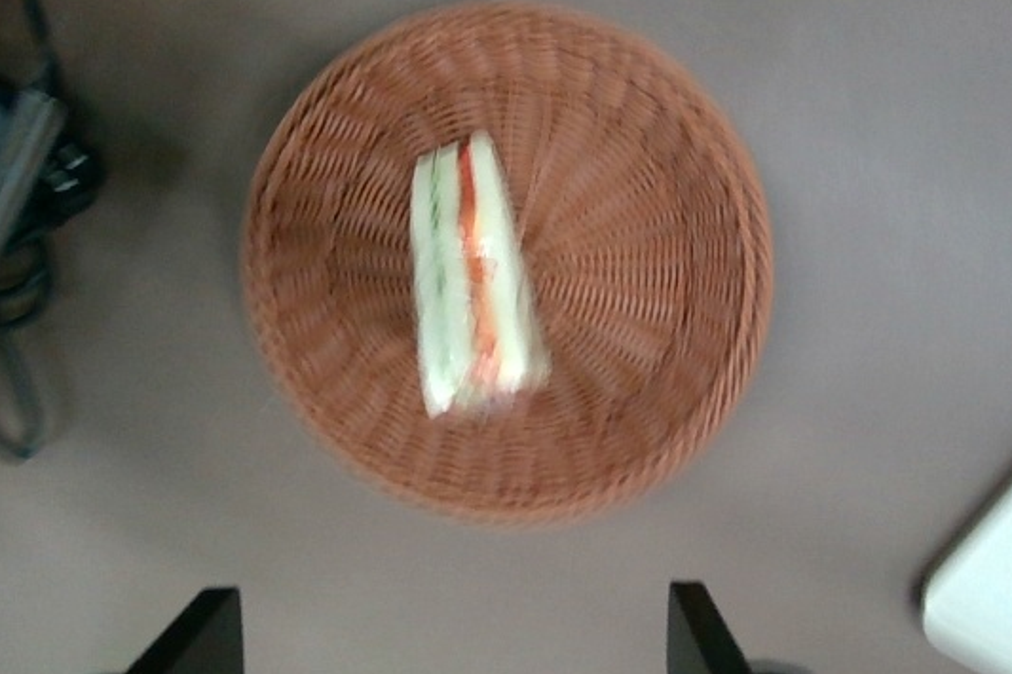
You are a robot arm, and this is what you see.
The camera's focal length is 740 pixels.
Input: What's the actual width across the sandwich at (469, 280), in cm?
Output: Approximately 5.7 cm.
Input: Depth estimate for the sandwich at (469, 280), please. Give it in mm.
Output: Approximately 363 mm.
